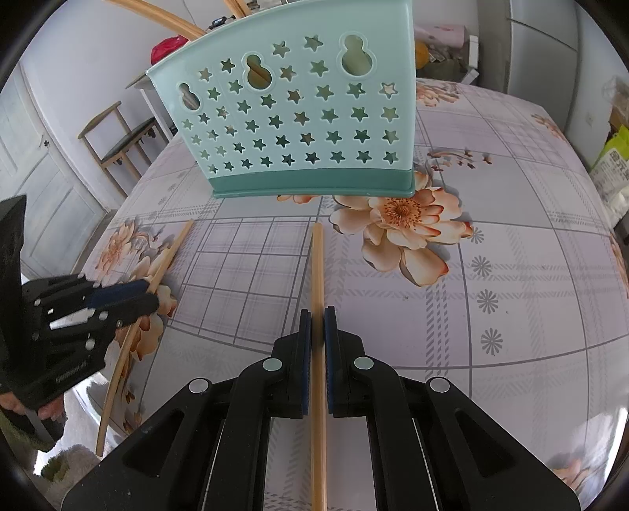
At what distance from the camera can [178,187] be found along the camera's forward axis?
0.819ft

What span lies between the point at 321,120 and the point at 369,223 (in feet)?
0.247

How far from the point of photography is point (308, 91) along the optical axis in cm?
11.6

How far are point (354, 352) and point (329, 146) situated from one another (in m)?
0.127

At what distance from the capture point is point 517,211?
0.467 ft

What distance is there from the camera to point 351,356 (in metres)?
0.082

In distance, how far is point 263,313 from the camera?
13.8cm

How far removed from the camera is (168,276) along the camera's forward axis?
0.559 ft

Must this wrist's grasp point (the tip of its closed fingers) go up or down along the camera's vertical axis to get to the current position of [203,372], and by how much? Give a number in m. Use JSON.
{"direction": "down", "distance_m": 0.032}

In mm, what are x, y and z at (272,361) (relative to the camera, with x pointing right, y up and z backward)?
(-17, -36, -77)

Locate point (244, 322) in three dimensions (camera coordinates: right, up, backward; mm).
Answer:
(-46, -39, -136)

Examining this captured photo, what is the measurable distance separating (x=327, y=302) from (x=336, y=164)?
95 mm

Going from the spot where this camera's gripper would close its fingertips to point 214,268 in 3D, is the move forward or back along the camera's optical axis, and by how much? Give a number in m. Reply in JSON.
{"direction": "forward", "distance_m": 0.035}

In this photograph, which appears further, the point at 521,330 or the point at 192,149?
the point at 192,149

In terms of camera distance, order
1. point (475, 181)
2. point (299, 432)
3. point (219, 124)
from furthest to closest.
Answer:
1. point (475, 181)
2. point (219, 124)
3. point (299, 432)

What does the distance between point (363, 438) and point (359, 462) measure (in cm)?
1.3

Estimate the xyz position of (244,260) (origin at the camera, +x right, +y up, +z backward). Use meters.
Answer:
(-0.054, -0.002, -0.163)

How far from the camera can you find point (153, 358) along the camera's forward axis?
0.130 m

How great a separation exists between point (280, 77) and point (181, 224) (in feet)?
0.538

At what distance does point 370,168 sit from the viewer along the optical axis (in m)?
0.158

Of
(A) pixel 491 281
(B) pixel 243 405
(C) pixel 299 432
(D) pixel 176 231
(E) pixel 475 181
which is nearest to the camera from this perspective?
(B) pixel 243 405

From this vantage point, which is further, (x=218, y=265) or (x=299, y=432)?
(x=218, y=265)

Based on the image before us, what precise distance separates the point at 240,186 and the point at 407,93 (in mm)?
154

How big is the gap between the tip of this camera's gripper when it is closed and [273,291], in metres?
0.038

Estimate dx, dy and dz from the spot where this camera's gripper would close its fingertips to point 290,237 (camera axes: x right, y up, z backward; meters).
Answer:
(-0.023, 0.051, -0.037)

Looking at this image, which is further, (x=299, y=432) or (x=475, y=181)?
(x=475, y=181)

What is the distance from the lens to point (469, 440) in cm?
4.4
